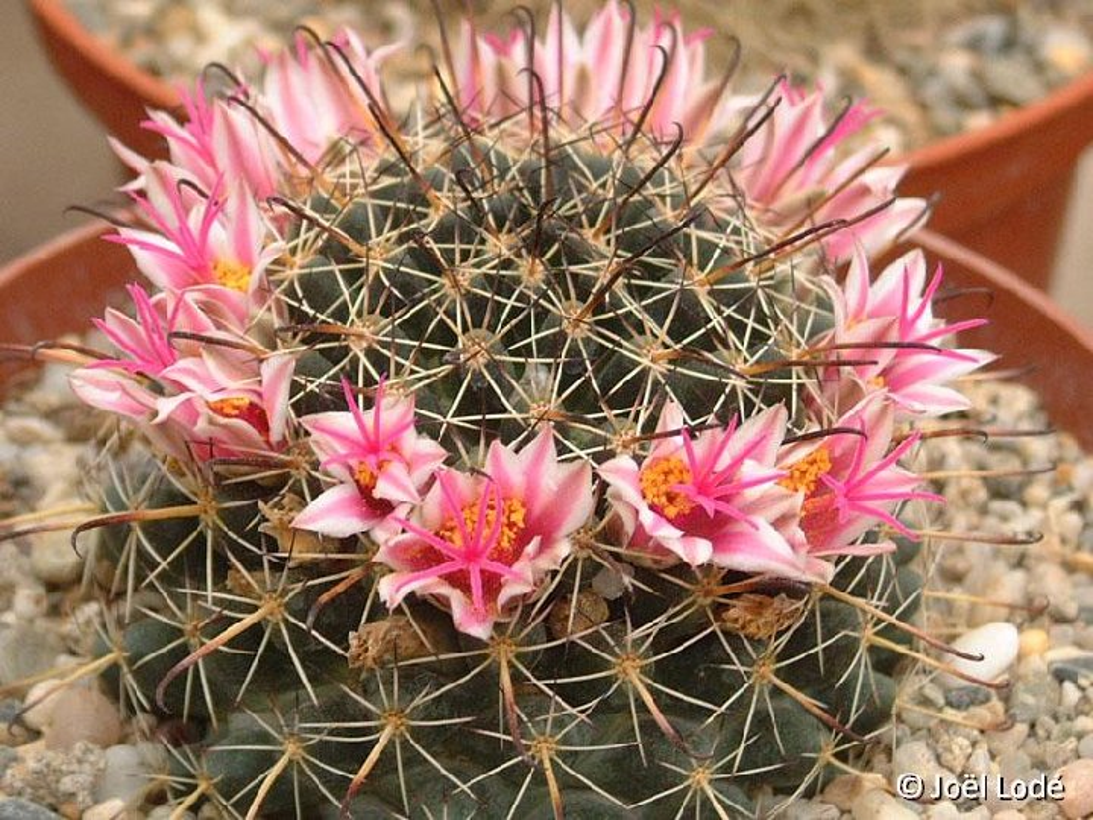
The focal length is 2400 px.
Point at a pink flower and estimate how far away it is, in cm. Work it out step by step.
Position in the image: (712, 497)
Edges: (606, 463), (825, 567)
Apparent size = sqrt((825 - 606)^2 + (567 - 463)^2) = 242 px
Actual size: about 2.0 cm
Distance from the camera = focal length * actual size / apparent size = 2400 * 2.0 / 242 = 19.8 cm
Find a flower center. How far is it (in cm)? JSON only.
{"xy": [488, 526], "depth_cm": 19.5}
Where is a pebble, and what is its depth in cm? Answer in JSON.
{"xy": [990, 650], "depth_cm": 23.4}
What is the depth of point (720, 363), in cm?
20.3
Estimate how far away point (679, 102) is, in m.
0.236
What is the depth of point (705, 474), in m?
0.196
